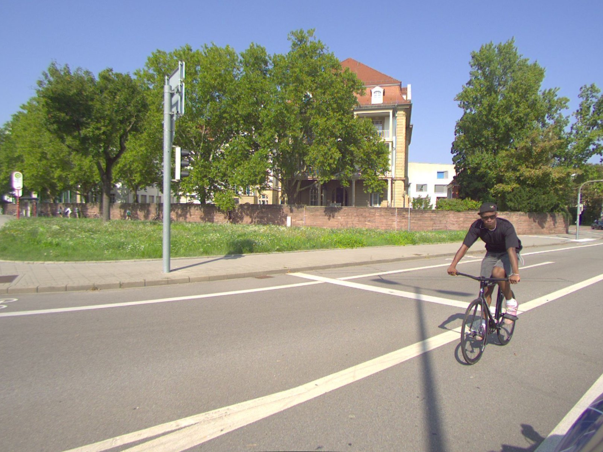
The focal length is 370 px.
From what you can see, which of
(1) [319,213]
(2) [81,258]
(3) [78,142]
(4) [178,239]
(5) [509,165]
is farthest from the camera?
(5) [509,165]

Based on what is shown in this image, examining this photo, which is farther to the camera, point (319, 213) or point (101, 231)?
point (319, 213)

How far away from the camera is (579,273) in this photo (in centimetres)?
1105

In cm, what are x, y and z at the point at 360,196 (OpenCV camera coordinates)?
(792, -378, 4972)

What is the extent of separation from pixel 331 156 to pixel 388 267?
77.9 ft

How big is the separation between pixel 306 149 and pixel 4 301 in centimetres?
3139

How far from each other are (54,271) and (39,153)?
1877 inches

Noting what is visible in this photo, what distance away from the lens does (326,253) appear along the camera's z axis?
14.4m

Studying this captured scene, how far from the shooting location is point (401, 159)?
48.2 metres

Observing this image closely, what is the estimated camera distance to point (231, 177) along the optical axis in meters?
41.0

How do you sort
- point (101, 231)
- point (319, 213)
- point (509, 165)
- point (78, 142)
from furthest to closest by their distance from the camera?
point (509, 165) > point (319, 213) > point (78, 142) > point (101, 231)

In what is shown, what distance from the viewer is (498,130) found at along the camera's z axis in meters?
46.0

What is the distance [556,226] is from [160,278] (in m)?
45.1

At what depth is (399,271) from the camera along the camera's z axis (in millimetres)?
11030

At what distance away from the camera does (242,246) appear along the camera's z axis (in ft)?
44.6

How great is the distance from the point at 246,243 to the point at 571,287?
967cm

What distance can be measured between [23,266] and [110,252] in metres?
2.28

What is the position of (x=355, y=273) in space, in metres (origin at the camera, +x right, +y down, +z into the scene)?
(1.53, 1.30, 10.60)

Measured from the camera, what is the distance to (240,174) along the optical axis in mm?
34276

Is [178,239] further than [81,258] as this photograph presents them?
Yes

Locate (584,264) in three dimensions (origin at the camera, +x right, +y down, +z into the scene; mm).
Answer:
(9815, 1291, 13032)

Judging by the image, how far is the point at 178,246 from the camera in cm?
1287
